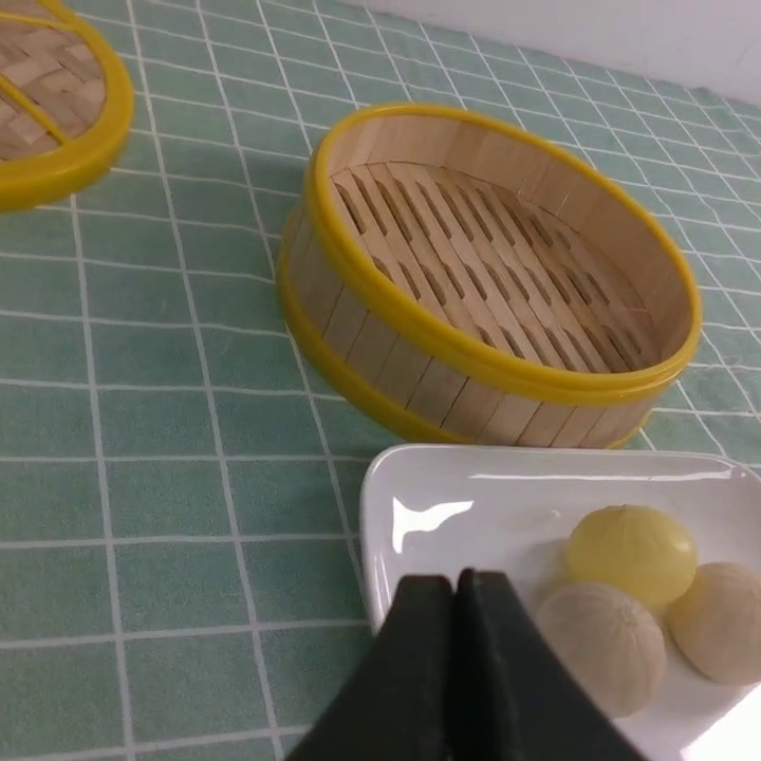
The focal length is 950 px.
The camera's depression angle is 41°.
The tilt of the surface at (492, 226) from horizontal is 6°.
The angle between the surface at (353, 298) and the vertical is 1°.
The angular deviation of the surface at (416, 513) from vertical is 66°.
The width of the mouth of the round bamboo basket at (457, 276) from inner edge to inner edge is 0.203 meters.
